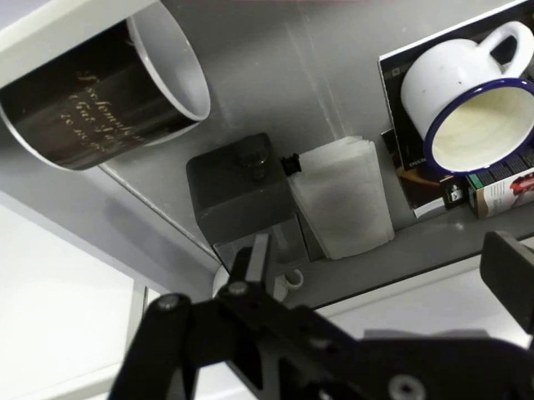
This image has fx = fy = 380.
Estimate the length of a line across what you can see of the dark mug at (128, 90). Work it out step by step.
Real span ≈ 13.1 cm
Opposite edges: (25, 147), (194, 54)
Apparent span = √((194 − 25)² + (147 − 54)²) = 193 px
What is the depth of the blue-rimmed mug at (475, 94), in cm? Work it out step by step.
Real span ≈ 10.7 cm
Opposite edges: (458, 38), (496, 162)
Apparent span = √((496 − 458)² + (162 − 38)²) = 130 px
Depth = focal length × real span ÷ apparent span = 380 × 10.7 ÷ 130 = 31.3 cm
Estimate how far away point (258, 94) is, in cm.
33.4
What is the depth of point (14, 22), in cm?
15.1
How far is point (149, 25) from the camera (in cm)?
26.3
